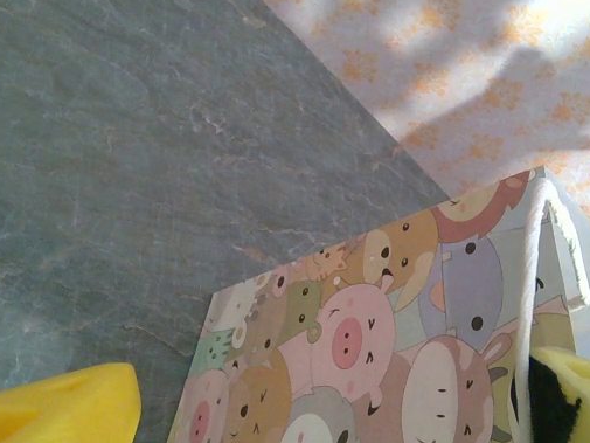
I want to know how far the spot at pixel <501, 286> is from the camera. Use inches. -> The spot at pixel <501, 286> sits about 7.2 in away.
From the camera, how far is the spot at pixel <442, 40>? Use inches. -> 21.3 in, roughly.
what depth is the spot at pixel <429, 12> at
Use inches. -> Close to 20.4 in.
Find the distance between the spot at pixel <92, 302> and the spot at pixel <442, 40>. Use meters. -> About 0.475 m, straight-line.
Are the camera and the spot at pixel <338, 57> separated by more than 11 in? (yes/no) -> Yes
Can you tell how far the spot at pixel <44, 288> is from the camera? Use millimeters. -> It's 297 mm away.
